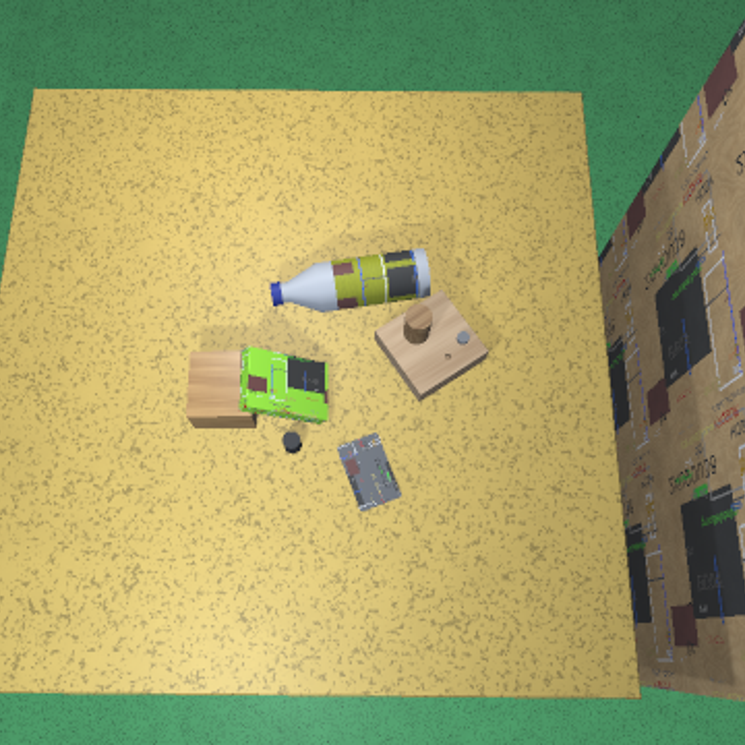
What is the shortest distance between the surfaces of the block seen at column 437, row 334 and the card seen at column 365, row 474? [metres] ~0.067 m
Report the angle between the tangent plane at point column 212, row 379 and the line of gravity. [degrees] ~90°
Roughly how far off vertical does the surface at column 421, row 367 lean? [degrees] ~90°
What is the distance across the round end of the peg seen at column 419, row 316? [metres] ~0.033 m
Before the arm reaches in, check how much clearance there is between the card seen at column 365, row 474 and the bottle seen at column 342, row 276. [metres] ~0.163 m
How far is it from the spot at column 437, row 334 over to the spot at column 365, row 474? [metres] ~0.197 m
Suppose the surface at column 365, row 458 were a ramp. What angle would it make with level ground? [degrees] ~0°
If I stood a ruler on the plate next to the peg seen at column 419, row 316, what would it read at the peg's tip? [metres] ~0.050 m
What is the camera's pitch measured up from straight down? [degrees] ~19°
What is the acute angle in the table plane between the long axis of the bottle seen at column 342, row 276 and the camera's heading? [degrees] ~79°
